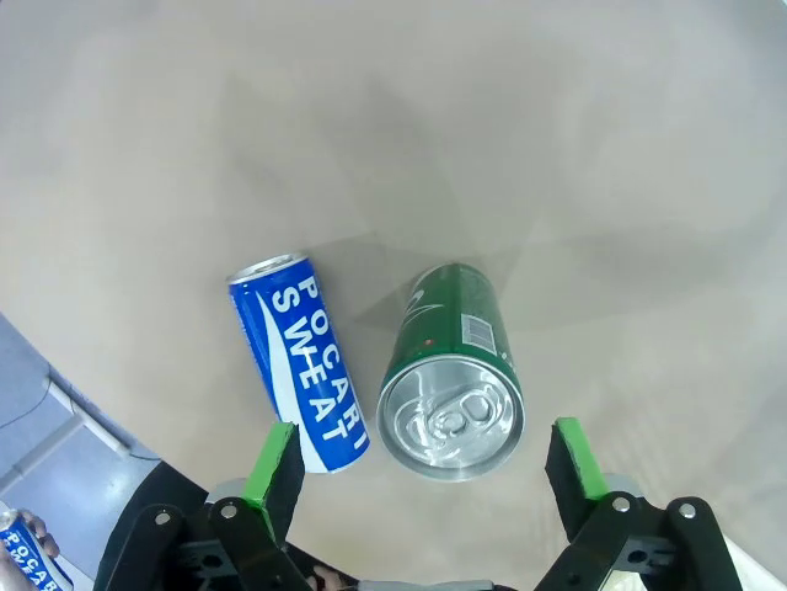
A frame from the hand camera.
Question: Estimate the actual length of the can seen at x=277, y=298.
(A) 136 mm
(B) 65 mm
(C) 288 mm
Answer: A

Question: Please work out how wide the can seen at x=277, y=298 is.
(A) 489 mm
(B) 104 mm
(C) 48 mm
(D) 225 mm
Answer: C

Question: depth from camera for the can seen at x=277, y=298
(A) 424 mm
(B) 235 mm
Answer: B

